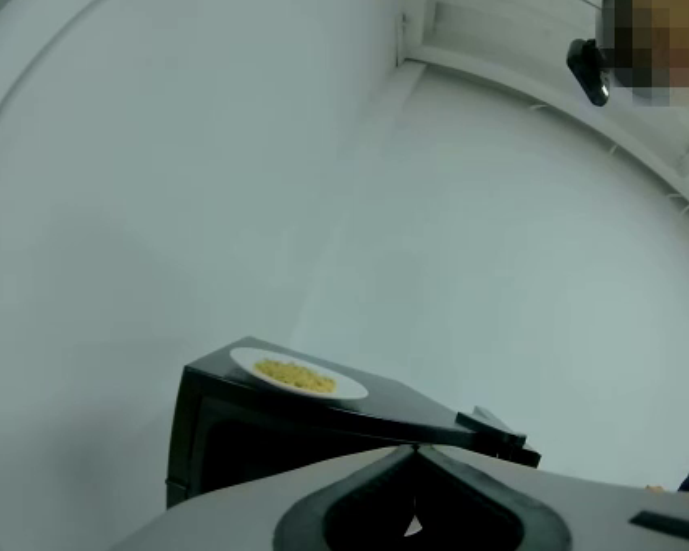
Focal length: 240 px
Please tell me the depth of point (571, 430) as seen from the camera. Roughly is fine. 0.63 m
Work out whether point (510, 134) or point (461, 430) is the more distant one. Point (510, 134)
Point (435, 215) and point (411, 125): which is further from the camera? Point (411, 125)
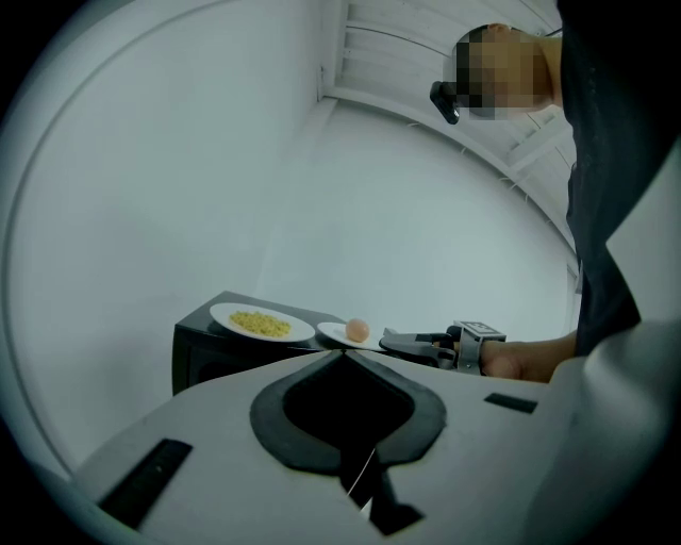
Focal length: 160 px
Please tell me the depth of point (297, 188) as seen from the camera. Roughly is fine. 0.98 m
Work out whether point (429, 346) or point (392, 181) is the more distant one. Point (392, 181)
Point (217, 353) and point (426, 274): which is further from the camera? Point (426, 274)
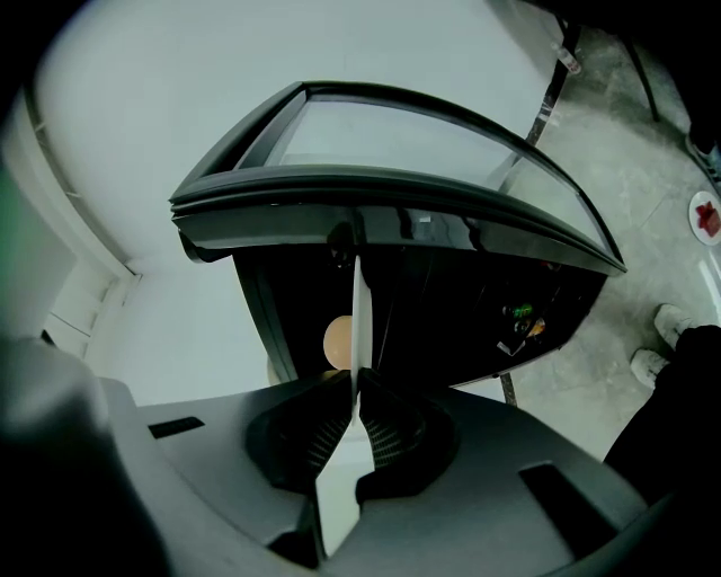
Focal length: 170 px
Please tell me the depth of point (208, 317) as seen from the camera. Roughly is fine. 0.77 m
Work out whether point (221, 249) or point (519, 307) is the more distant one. Point (519, 307)
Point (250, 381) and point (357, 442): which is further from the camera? Point (250, 381)
